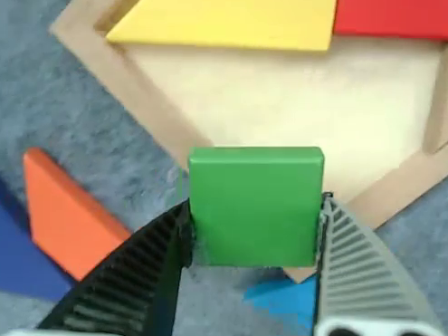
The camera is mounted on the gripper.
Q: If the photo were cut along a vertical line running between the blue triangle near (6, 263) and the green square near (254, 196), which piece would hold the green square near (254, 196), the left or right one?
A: Right.
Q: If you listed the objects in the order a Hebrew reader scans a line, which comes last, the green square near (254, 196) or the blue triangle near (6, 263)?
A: The blue triangle.
